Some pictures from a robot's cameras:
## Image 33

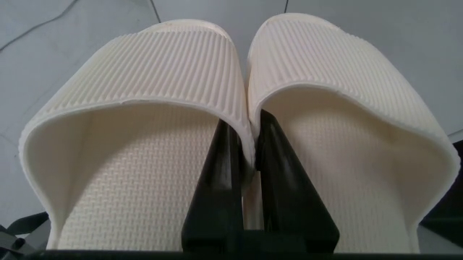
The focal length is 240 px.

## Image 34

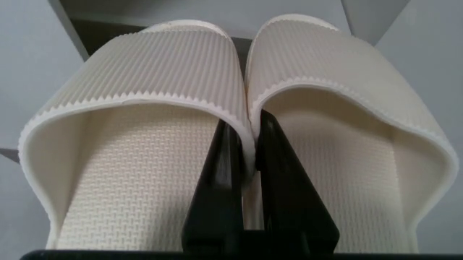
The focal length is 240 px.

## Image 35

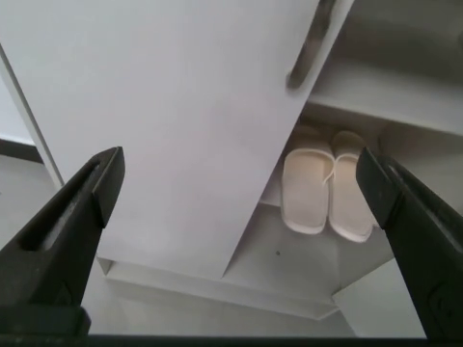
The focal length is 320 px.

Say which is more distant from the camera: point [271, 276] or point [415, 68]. point [271, 276]
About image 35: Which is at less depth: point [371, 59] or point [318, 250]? point [371, 59]
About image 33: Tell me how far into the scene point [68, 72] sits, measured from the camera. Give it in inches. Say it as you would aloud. twenty-eight inches
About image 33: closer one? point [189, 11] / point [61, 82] point [189, 11]
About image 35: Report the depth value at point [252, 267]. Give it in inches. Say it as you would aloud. twenty-two inches
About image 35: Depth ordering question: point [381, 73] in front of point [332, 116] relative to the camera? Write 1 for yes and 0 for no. 1
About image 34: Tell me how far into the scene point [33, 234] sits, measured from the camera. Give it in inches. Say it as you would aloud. fifteen inches
